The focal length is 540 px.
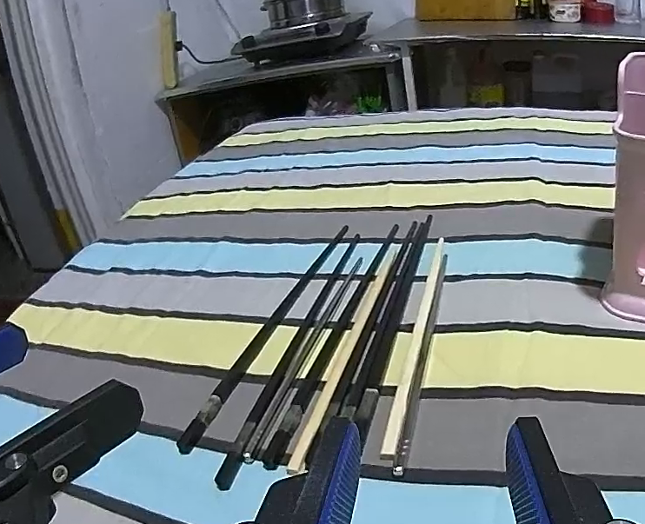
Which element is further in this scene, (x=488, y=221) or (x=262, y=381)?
(x=488, y=221)

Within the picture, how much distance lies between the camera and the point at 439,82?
4.987 ft

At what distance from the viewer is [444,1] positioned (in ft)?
4.933

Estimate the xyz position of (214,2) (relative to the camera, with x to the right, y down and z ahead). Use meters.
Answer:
(-0.410, -0.899, 1.692)

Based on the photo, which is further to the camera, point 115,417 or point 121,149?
point 121,149

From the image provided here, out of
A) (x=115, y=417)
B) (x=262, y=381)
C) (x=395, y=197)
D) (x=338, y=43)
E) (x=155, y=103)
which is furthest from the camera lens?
(x=155, y=103)

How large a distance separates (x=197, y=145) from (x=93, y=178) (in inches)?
15.19

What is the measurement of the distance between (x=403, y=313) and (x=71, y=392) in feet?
0.742

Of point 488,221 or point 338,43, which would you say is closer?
point 488,221

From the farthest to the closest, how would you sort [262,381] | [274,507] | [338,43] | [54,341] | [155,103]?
[155,103] > [338,43] > [54,341] > [262,381] > [274,507]

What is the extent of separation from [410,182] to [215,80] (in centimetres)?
113.9

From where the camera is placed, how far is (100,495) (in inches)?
9.62

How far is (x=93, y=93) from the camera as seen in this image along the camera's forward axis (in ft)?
4.260

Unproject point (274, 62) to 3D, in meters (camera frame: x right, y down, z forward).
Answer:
(-0.150, -0.554, 1.423)

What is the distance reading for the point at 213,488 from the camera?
236 mm

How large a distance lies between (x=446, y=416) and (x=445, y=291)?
0.347 ft

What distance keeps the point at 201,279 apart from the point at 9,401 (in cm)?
17.8

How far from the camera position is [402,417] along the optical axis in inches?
9.72

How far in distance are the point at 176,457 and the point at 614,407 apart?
22.0 cm

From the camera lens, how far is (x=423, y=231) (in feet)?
1.310

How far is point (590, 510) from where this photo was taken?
7.4cm

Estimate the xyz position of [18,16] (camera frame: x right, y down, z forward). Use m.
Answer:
(-0.842, -0.650, 1.155)

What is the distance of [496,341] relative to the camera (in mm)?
277
